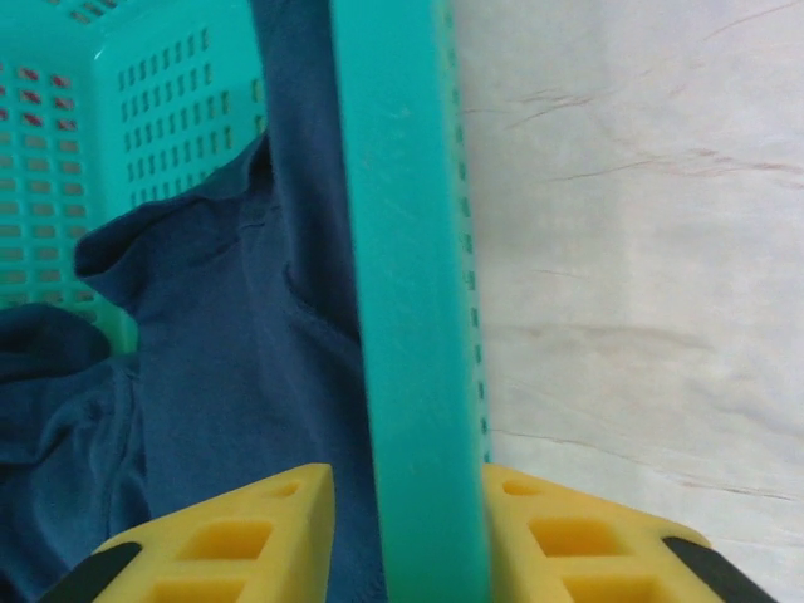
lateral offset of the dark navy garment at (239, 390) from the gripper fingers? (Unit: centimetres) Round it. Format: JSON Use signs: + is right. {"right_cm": -6}
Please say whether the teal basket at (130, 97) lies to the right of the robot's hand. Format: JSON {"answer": false}
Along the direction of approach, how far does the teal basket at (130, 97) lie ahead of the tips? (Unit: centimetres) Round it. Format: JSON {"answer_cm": 19}
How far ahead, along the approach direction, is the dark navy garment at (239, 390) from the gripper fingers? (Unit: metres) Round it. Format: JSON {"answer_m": 0.09}
